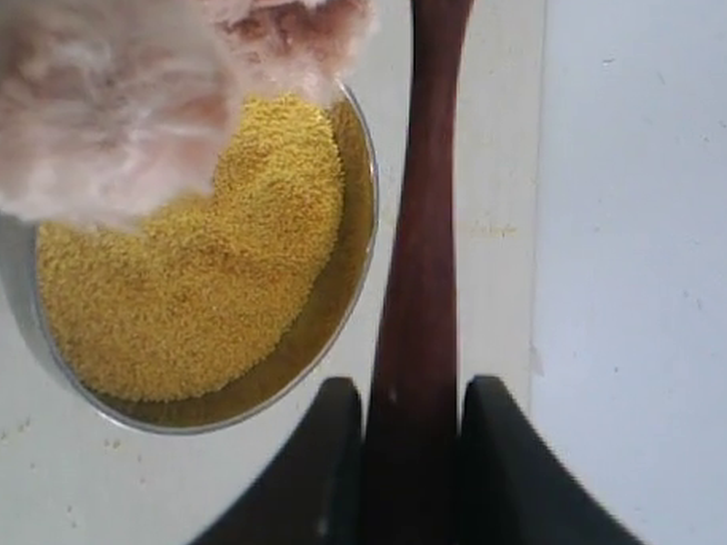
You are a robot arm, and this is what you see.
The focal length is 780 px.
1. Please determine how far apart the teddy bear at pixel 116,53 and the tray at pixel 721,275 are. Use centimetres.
around 43.6 centimetres
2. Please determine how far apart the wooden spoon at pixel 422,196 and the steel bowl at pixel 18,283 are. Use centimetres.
around 16.2 centimetres
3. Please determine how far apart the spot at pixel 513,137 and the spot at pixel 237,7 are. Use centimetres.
around 34.6 centimetres
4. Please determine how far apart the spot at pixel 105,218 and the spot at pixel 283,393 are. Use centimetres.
around 19.2 centimetres
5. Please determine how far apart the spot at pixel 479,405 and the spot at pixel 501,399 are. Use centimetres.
around 0.5 centimetres
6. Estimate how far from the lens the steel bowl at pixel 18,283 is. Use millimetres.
around 231 millimetres
